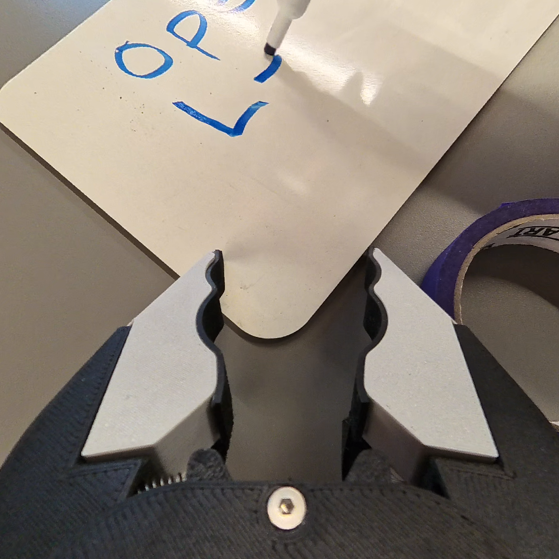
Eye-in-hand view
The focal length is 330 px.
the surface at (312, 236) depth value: 15.6 cm
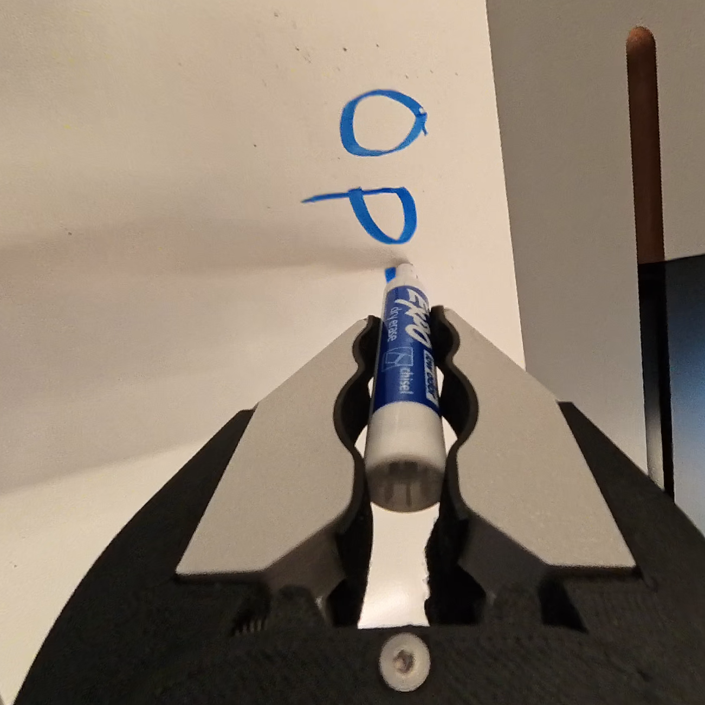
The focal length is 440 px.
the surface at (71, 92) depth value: 15.7 cm
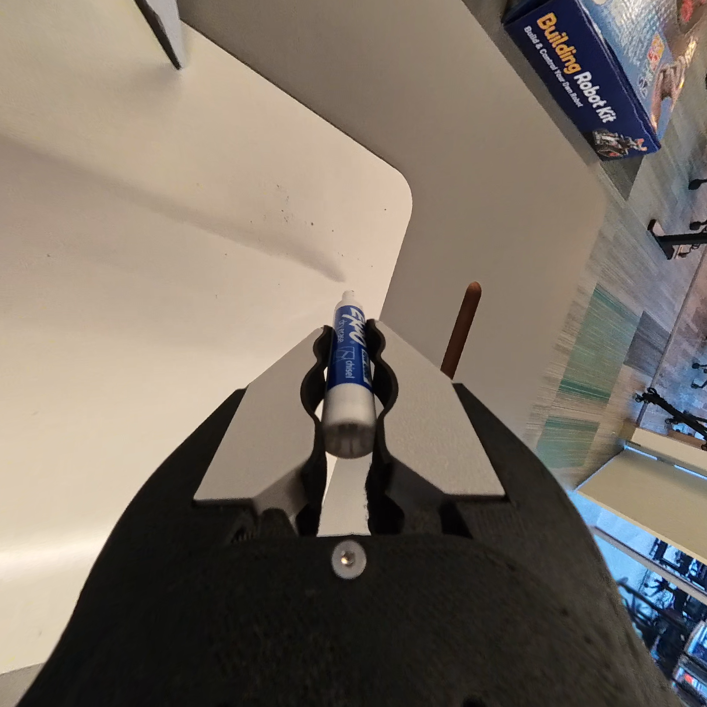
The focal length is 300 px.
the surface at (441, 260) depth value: 23.3 cm
